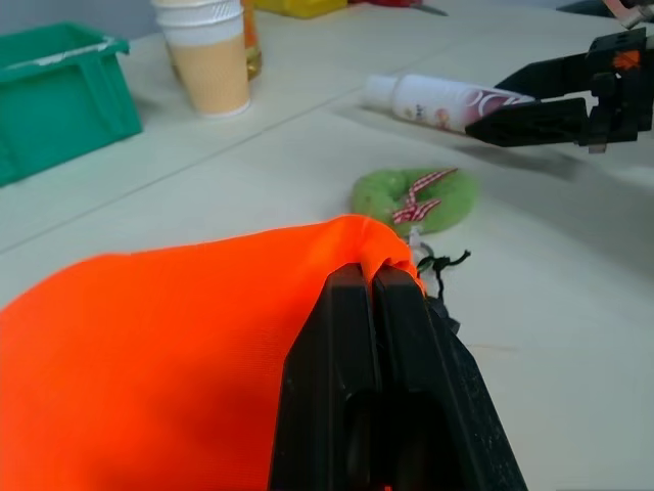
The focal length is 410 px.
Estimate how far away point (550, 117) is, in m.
0.246
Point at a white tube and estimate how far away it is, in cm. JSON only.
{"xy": [439, 102], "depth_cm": 31.7}
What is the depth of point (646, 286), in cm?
20.4
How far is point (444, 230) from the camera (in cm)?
24.6
